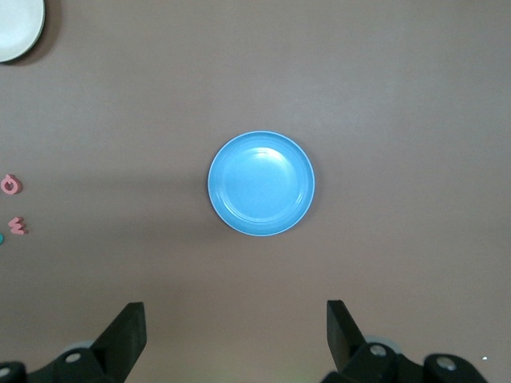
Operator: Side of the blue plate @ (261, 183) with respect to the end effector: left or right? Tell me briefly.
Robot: My answer: right.
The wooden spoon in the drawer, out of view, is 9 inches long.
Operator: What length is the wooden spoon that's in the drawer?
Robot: The wooden spoon is 9 inches long.
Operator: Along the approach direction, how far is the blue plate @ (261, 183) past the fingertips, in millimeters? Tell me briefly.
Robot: Roughly 432 mm ahead of the tips.
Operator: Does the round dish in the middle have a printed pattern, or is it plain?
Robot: Plain, with no printed pattern.
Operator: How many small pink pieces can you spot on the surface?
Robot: There are two small pink pieces.
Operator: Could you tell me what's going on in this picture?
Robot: A blue plate sits near the middle of a plain greyish-brown surface, with part of a white dish in the top left corner. A few small pink and blue pieces lie by the left edge. Two black gripper fingers reach in from the bottom.
